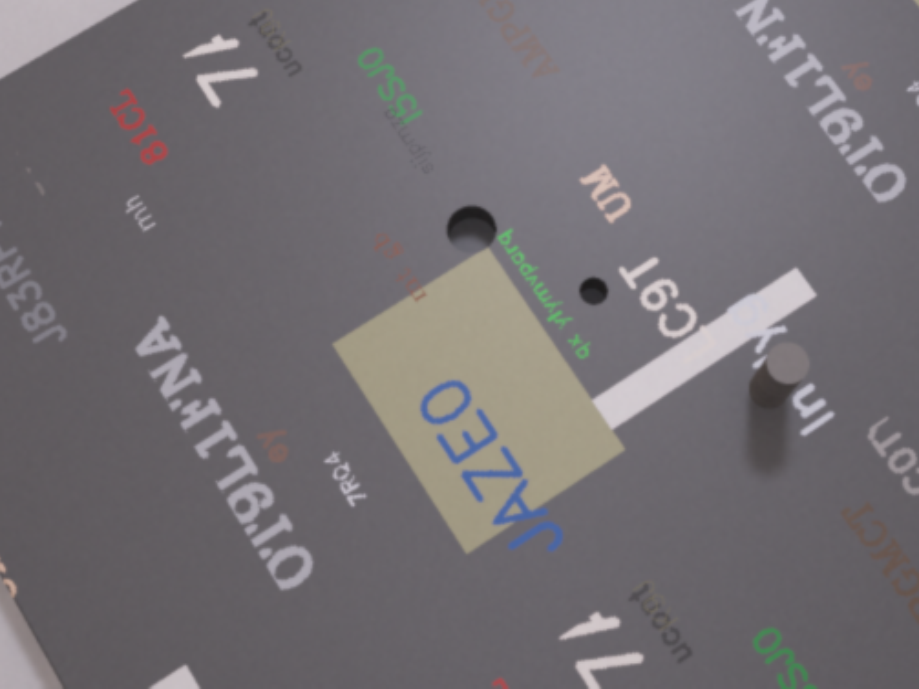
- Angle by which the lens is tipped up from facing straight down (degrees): 13
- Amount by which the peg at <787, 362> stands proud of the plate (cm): 2
